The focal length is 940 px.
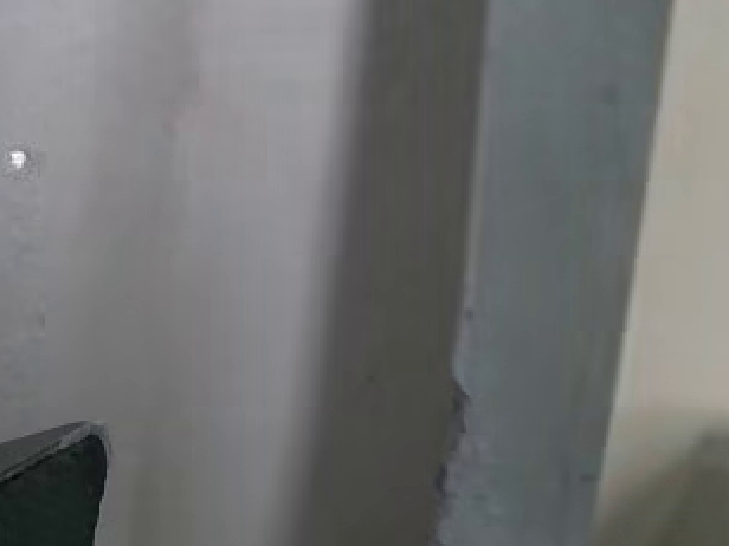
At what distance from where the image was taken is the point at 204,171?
0.118 m

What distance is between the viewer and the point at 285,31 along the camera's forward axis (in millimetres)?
118

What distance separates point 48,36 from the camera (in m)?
0.123

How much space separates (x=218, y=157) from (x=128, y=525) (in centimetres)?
4.7

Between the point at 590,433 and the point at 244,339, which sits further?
the point at 244,339

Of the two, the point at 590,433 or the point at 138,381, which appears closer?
the point at 590,433

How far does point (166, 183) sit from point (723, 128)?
66mm

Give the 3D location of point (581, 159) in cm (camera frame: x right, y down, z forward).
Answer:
(1.8, -0.9, 8.1)

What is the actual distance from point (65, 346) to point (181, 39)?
42 mm

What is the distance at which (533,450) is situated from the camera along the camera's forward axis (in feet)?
0.251

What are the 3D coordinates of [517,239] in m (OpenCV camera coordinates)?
(0.012, -0.002, 0.075)

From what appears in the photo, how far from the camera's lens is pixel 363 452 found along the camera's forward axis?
108mm

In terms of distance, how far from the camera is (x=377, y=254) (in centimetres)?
11.1

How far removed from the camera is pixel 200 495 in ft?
0.367

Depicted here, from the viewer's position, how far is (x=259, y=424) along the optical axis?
112mm

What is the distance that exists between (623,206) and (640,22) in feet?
0.054

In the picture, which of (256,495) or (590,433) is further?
(256,495)

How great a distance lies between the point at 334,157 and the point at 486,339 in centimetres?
4.7

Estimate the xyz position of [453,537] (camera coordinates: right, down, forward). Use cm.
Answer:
(0.7, 2.0, 7.0)

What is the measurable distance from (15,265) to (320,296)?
39 millimetres

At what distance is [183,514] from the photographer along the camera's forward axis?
112 millimetres
